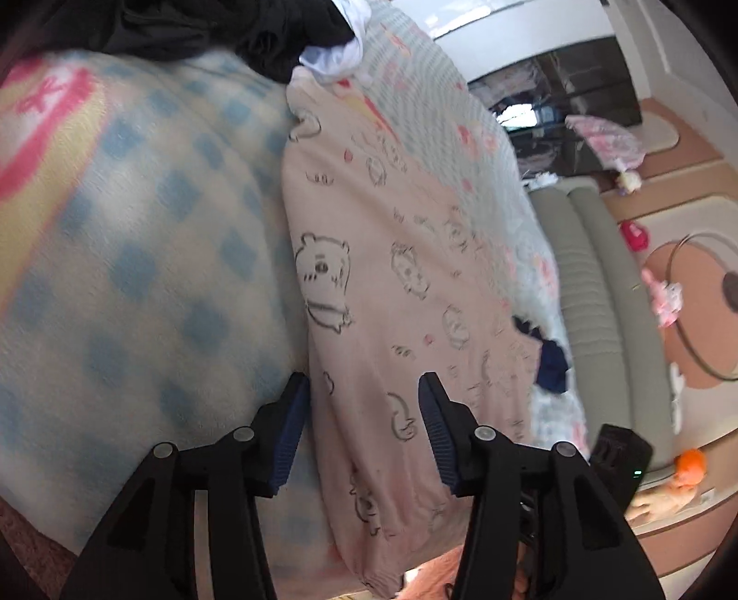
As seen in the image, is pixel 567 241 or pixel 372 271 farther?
pixel 567 241

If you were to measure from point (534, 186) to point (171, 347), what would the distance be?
5.787 ft

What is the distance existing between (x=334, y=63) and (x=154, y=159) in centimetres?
20.9

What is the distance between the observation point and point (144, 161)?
2.41 inches

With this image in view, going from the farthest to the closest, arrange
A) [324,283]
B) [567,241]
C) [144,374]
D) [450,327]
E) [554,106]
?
[554,106] > [567,241] > [450,327] > [324,283] > [144,374]

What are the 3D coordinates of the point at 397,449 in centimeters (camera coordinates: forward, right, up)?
(13.6, 1.9, -7.6)

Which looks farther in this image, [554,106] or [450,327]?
[554,106]

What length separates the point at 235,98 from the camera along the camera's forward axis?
0.374 feet

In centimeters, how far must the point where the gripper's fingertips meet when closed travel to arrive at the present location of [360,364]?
0.7

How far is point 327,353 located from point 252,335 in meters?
0.037

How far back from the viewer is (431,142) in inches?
16.95

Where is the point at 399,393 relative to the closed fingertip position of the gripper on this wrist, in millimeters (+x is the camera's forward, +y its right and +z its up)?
(23, 21, -14)

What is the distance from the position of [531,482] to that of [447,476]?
2.5cm

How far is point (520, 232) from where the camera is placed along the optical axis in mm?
785

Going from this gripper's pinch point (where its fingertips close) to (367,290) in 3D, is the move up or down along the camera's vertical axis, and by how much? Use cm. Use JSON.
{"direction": "up", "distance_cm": 4.4}

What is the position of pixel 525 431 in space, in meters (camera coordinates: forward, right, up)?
(0.344, 0.244, -0.187)

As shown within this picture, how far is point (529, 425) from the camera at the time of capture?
35.9 cm

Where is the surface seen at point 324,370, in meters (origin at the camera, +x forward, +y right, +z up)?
(0.119, -0.016, -0.028)

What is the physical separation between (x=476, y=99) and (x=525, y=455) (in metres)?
1.306

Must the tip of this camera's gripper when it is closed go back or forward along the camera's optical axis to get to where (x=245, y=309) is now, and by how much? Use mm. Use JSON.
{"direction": "back", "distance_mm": 39}

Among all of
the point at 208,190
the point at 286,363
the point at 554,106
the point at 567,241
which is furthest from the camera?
the point at 554,106

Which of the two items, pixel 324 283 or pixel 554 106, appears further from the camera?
pixel 554 106

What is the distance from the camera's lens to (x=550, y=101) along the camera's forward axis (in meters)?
1.329

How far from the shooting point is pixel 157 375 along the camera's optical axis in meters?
0.064

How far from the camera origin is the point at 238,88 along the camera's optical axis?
4.66 inches

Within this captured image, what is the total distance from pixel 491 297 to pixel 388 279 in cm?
25.0

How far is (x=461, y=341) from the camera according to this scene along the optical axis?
0.772 ft
